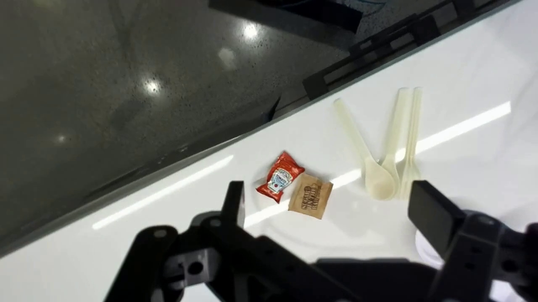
A grasp on the brown packet at 311,196 requires a jaw opening of about 4.7 centimetres.
A string stretched from the ketchup packet at 281,178 to the fork at 410,167 would measure 16.9 centimetres.
The depth at the fork at 410,167 is 40.0 centimetres.
The brown packet at 311,196 has a depth from the camera of 42.0 centimetres.
The distance separating the brown packet at 311,196 and the cream spoon at 381,182 is roughly 9.3 centimetres.
